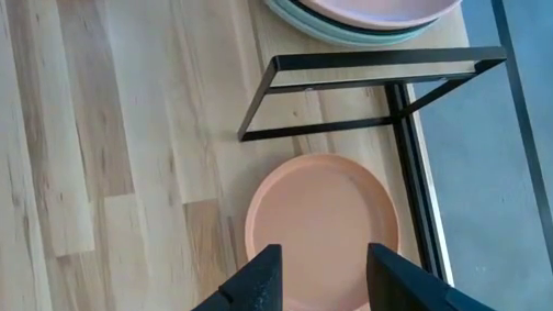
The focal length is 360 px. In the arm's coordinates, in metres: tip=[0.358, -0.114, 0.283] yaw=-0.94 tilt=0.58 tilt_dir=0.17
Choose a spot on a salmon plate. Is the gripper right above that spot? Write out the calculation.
Salmon plate: pixel (320, 235)
Spot straight below the gripper: (229, 254)
Offset right in the image: about 0.106 m
Offset up in the image: about 0.022 m
Image right, in the arm's axes = (cos(yaw), sin(yaw)) = (cos(-0.94), sin(-0.94)) = (0.590, -0.808)
Image up, in the arm's axes = (-sin(yaw), cos(yaw)) = (0.808, 0.590)
Move = offset right * image right + offset up * image up = 0.106 * (0.590, -0.808) + 0.022 * (0.808, 0.590) = (0.080, -0.073) m
Goal = tip + move = (0.358, -0.114) + (0.080, -0.073) = (0.438, -0.187) m
Distance to move = sqrt(0.080^2 + (-0.073)^2) = 0.108 m
Lined up (within 0.02 m)? 0.108 >= 0.02, so no
